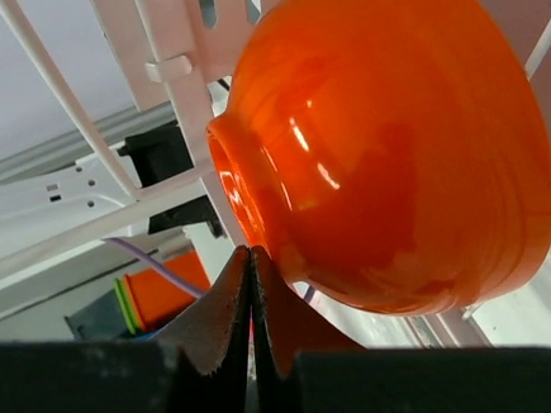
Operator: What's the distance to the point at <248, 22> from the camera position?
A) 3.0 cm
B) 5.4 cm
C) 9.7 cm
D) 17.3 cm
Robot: D) 17.3 cm
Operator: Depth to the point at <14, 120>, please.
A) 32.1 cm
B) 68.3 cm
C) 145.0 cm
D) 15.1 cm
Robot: B) 68.3 cm
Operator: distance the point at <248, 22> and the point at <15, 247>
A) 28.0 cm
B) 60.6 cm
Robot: A) 28.0 cm
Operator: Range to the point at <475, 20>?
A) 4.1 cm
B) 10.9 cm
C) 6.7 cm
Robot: B) 10.9 cm
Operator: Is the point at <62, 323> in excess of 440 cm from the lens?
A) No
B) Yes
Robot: A) No
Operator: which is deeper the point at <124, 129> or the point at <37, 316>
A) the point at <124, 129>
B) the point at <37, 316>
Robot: B) the point at <37, 316>
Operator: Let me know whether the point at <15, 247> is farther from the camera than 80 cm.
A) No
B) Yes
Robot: A) No
